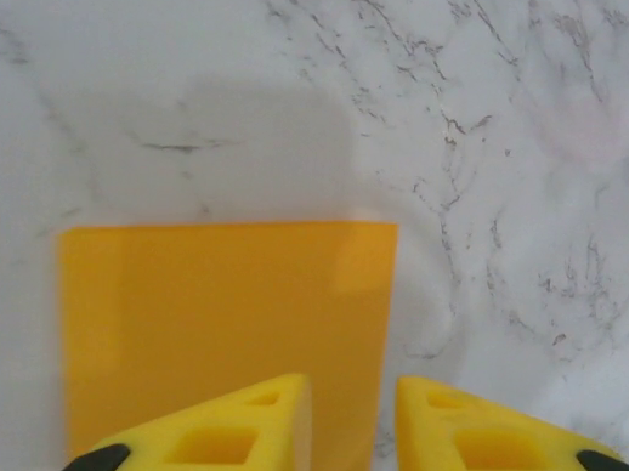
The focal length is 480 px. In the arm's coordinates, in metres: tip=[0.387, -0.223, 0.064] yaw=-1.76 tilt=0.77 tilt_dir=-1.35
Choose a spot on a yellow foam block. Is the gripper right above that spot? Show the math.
Yellow foam block: at (182, 317)
Spot straight below the gripper: (230, 324)
Offset right in the picture ≈ -0.013 m
Offset up in the picture ≈ 0.006 m
Picture right, in the arm's axes = (cos(yaw), sin(yaw)) = (cos(-1.76), sin(-1.76)) = (-0.188, -0.982)
Picture up, in the arm's axes = (-sin(yaw), cos(yaw)) = (0.982, -0.188)
Move = offset right * picture right + offset up * picture up = -0.013 * (-0.188, -0.982) + 0.006 * (0.982, -0.188) = (0.008, 0.012) m
Target = tip + move = (0.387, -0.223) + (0.008, 0.012) = (0.395, -0.211) m
Length of the move = sqrt(0.008^2 + 0.012^2) = 0.014 m
Lined up (within 0.02 m)? 0.014 < 0.02, so yes
